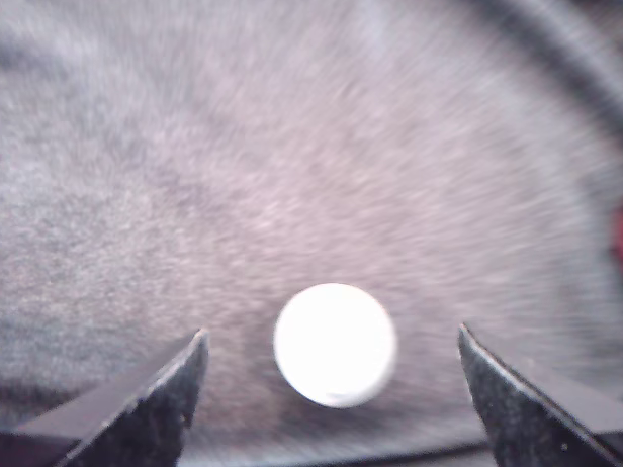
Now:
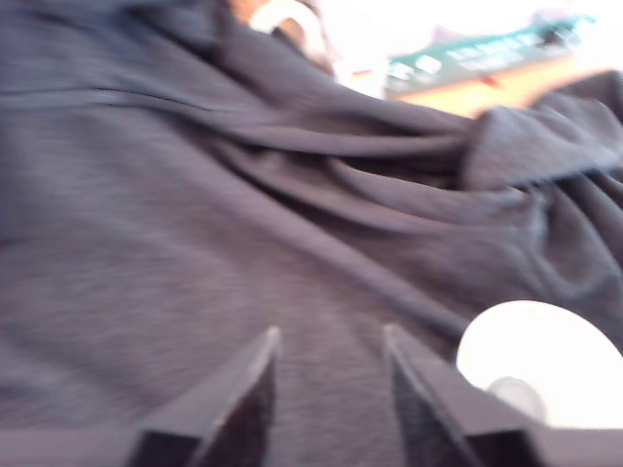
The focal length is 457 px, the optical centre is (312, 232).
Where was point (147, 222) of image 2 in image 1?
out of view
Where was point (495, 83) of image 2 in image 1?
out of view
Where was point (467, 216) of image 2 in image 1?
out of view
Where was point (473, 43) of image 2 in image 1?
out of view
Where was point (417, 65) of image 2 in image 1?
out of view
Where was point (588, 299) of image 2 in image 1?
out of view
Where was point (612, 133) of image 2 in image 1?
out of view
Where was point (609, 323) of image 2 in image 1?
out of view
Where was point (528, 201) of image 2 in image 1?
out of view
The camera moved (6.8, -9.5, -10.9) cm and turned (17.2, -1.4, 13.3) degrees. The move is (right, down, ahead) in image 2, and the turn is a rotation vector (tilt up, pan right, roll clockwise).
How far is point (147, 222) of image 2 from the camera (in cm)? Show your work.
In image 1: out of view, so can't triangulate
Depth ≈ 36.1 cm
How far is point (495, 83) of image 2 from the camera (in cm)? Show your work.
In image 1: out of view, so can't triangulate
Depth ≈ 47.9 cm
